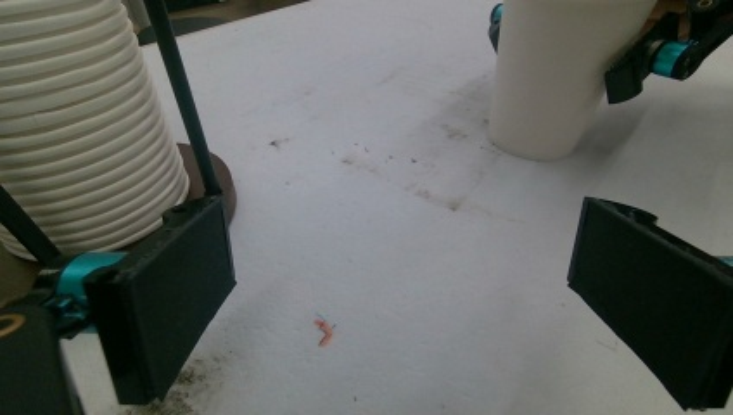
Tell me the distance from the viewpoint to point (x=216, y=120).
[A] 25.7 cm
[B] 40.9 cm
-> A
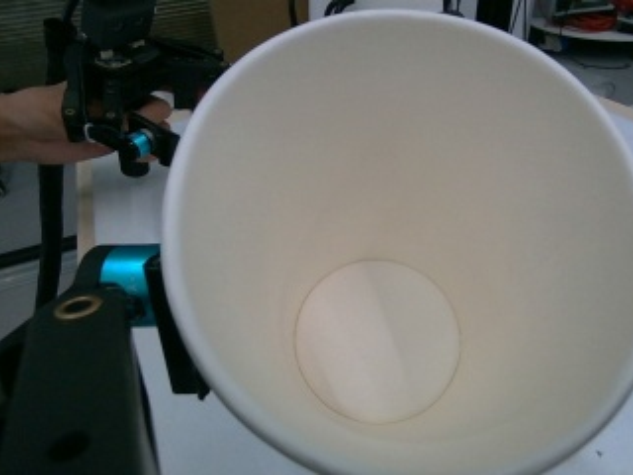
Tell me the distance from the viewpoint to point (x=179, y=50).
[A] 33.8 cm
[B] 17.1 cm
[C] 4.4 cm
[D] 8.7 cm
-> A
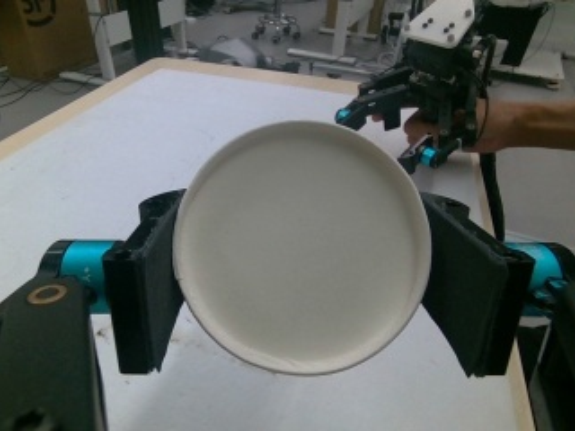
Tell me the distance from the viewpoint to point (x=288, y=45).
[A] 310.7 cm
[B] 553.8 cm
[C] 174.3 cm
[D] 97.8 cm
-> A
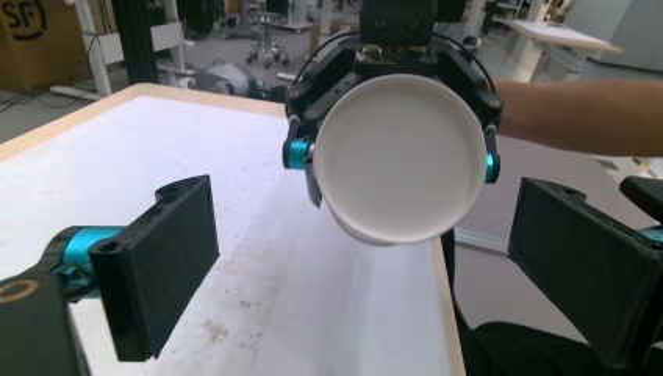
Tell me the distance from the viewpoint to point (x=149, y=138).
[A] 23.8 cm
[B] 11.8 cm
[C] 48.2 cm
[D] 5.8 cm
-> C
